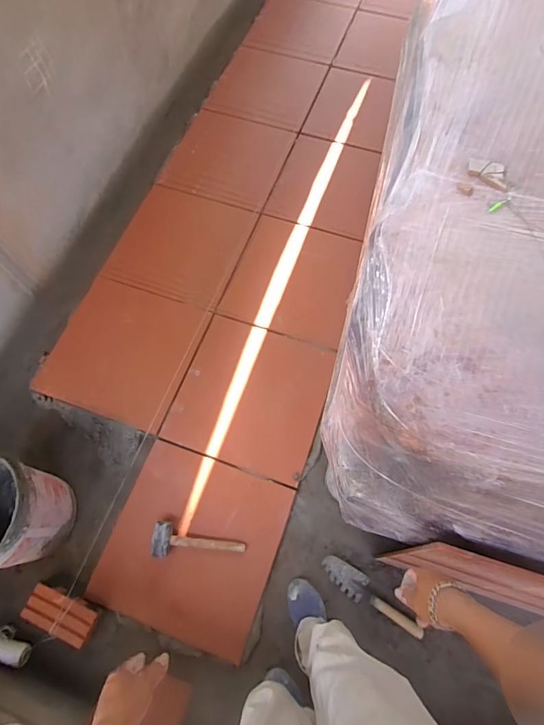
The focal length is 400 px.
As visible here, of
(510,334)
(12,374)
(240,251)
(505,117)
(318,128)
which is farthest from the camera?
(318,128)

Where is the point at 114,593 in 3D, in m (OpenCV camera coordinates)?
(-0.478, 0.700, 1.217)

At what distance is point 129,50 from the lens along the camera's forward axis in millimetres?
1605

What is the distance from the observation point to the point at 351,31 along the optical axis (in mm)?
2265

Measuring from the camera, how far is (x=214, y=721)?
1.08m

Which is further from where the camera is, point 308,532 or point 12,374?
point 12,374

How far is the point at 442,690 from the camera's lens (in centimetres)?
113.5

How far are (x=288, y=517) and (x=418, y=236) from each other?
0.93 meters

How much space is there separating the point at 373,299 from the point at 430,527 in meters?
0.53

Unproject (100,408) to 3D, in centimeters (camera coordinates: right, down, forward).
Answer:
(-61.7, 16.4, 144.1)

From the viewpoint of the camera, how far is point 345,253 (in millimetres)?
1633

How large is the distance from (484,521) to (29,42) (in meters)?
1.73

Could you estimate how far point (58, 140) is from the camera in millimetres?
1390

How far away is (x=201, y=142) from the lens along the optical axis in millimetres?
1871

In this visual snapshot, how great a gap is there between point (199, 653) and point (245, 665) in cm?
13.8

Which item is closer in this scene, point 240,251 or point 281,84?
point 240,251

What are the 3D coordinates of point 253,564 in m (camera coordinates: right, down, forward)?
(-0.058, 0.626, 1.242)

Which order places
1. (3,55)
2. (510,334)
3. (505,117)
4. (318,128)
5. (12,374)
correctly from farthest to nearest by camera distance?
(318,128) → (12,374) → (3,55) → (505,117) → (510,334)

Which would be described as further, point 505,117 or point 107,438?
point 107,438

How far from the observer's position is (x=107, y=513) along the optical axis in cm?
130.0

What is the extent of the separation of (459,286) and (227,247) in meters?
1.11

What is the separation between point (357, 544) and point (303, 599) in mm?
237

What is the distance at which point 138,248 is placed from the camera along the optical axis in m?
1.64
